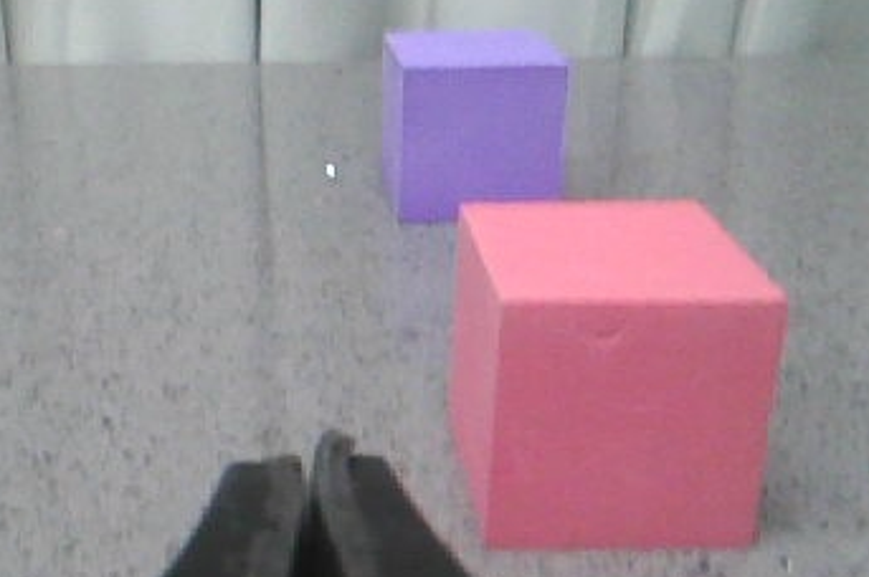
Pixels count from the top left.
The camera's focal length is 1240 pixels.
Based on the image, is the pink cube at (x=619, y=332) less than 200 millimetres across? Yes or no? yes
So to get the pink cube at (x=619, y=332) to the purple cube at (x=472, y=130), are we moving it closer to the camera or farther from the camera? farther
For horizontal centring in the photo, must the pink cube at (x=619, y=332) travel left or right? left
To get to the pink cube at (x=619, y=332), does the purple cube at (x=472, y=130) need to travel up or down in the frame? down
